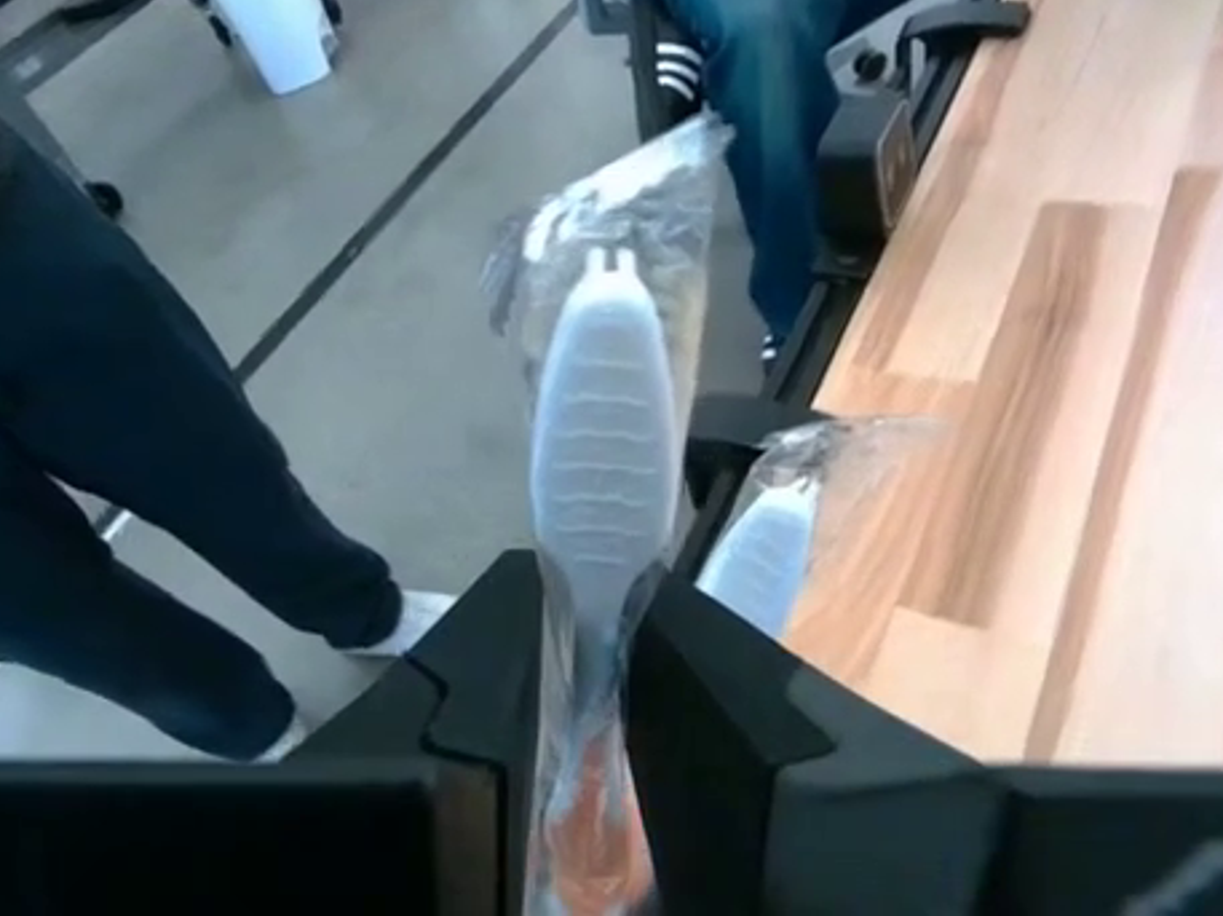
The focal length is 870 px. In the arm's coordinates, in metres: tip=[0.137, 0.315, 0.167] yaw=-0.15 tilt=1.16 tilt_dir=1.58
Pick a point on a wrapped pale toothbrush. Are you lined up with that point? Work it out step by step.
Wrapped pale toothbrush: at (598, 419)
Where the gripper would land, going straight down: (576, 585)
Error right in the picture ~ 0.011 m
Error up in the picture ~ 0.000 m
Picture right, in the arm's axes = (cos(yaw), sin(yaw)) = (cos(-0.15), sin(-0.15)) = (0.989, -0.149)
Picture up, in the arm's axes = (-sin(yaw), cos(yaw)) = (0.149, 0.989)
Move = error right * picture right + error up * picture up = 0.011 * (0.989, -0.149) + 0.000 * (0.149, 0.989) = (0.011, -0.002) m
New position = tip + move = (0.137, 0.315) + (0.011, -0.002) = (0.148, 0.313) m
Distance to move = sqrt(0.011**2 + (-0.002)**2) = 0.011 m
Lined up (within 0.02 m)? 0.011 < 0.02, so yes
